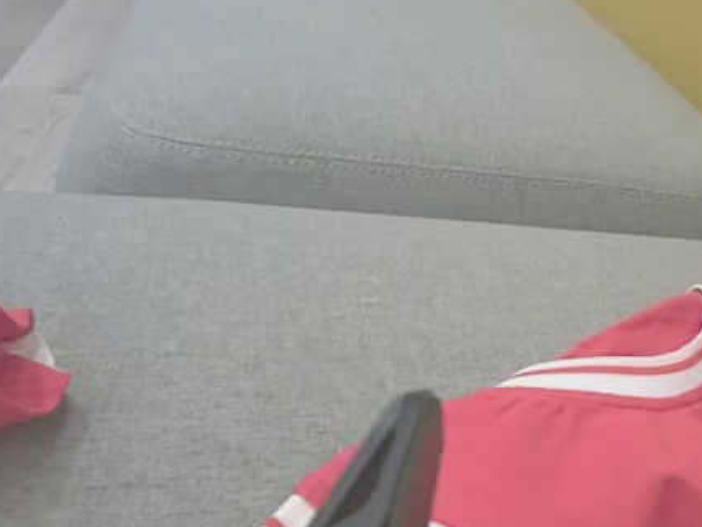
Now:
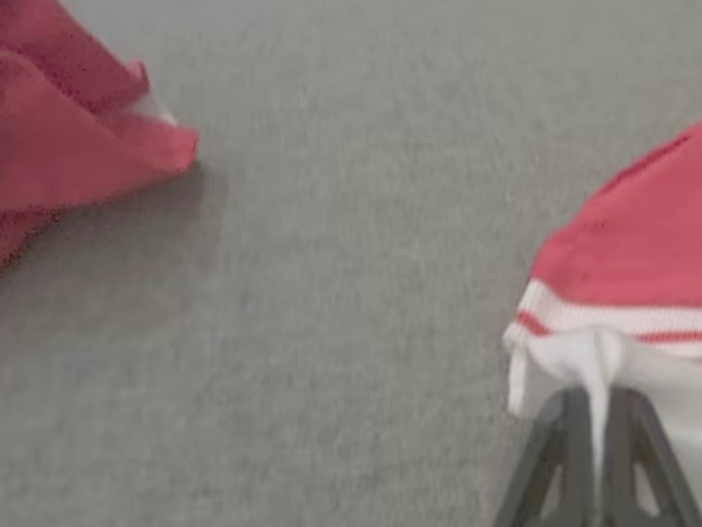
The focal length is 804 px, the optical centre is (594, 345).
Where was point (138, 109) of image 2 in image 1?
[18, 346]
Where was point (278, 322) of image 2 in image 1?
out of view
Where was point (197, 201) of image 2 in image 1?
[57, 434]
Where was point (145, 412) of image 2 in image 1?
out of view
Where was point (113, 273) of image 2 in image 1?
out of view
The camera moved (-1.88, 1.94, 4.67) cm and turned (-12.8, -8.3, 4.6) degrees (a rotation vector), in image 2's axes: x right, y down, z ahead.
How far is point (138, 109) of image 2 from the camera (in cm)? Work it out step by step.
Match in image 1: (18, 346)
Lens distortion: too large to triangulate
Depth by eye ≈ 20.3 cm
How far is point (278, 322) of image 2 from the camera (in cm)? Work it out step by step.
Match in image 1: out of view, so can't triangulate
Depth by eye ≈ 17.7 cm
